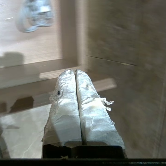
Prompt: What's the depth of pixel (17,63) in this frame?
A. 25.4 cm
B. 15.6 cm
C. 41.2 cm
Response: C

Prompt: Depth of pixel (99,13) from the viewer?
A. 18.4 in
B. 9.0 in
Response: A

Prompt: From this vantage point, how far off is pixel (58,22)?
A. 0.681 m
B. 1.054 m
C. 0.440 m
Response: C

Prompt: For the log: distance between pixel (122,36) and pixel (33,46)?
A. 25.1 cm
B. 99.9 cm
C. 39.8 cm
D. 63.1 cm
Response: A

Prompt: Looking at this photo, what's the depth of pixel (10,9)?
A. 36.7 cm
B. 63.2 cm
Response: A

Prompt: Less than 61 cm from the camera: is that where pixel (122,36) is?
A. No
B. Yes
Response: B

